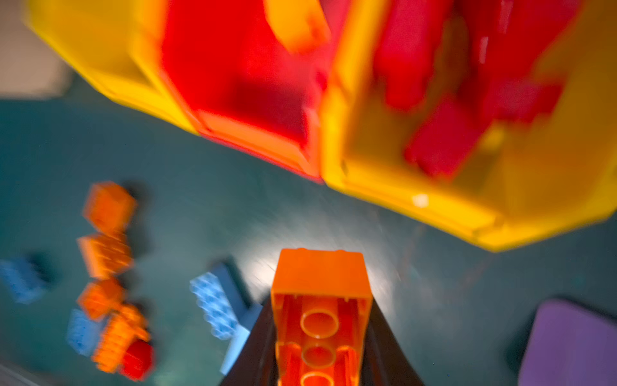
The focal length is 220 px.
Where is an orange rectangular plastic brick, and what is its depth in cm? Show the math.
Location: (322, 295)
Opposite edges: (273, 317), (368, 317)
Size in pixels = 368 - 273 = 95 px
Actual size ≈ 2.8 cm
Depth = focal length · actual size / size in pixels = 220 · 2.8 / 95 = 6.5 cm
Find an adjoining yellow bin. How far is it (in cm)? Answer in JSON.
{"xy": [534, 185], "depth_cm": 11.1}
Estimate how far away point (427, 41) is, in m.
0.103
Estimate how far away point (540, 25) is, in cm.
9.0
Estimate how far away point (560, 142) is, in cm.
10.4
